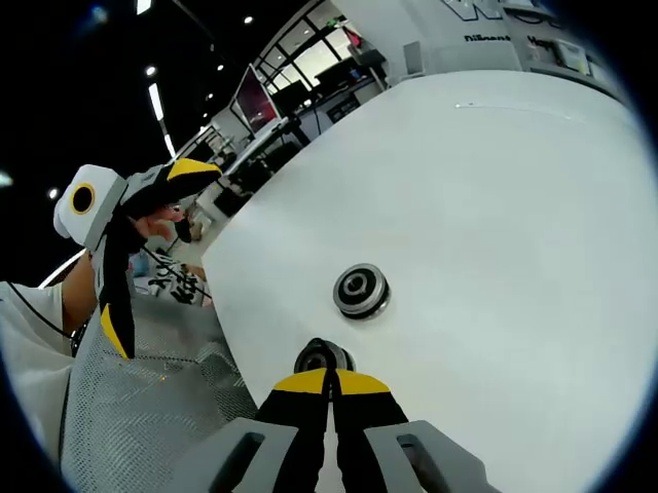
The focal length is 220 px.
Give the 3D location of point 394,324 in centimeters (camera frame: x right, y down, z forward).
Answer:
(4.4, 4.4, 14.6)

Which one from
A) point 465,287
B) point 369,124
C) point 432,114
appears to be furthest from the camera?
point 369,124

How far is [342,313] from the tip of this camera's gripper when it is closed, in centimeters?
4.8

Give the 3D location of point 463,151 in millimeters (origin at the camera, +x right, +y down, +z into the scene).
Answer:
(170, -143, 217)

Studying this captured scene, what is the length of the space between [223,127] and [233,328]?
5624mm

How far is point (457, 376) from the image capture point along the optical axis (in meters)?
0.100

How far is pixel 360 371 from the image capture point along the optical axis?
0.447 ft

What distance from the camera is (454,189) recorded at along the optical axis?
0.188 m

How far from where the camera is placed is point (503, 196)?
150mm

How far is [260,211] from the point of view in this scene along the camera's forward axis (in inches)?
17.61

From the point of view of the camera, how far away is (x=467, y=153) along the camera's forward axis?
21.1 centimetres

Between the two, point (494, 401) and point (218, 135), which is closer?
point (494, 401)

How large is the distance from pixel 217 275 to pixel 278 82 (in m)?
4.236

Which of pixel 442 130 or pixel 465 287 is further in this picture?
pixel 442 130

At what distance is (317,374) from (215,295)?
301 mm

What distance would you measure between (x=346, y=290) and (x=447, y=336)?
8.0cm

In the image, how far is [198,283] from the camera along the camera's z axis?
0.706 m

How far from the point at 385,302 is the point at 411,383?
0.063 m

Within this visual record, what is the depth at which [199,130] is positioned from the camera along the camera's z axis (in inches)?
149.89

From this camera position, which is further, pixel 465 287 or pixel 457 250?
pixel 457 250

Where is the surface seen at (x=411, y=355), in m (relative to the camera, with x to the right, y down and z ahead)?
(0.052, 0.061, 0.125)

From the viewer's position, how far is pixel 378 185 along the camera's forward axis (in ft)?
0.862

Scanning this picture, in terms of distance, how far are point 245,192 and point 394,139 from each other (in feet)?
11.784

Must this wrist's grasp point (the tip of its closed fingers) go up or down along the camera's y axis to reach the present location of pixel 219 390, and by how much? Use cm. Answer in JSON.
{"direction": "down", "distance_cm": 7.8}

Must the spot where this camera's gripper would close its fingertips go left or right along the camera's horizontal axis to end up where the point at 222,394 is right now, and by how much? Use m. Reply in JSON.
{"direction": "left", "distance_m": 0.120}

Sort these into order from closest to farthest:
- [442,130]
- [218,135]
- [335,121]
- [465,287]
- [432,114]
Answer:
[465,287] < [442,130] < [432,114] < [335,121] < [218,135]

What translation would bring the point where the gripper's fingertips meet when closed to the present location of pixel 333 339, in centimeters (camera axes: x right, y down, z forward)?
(-0.2, -0.1, 3.9)
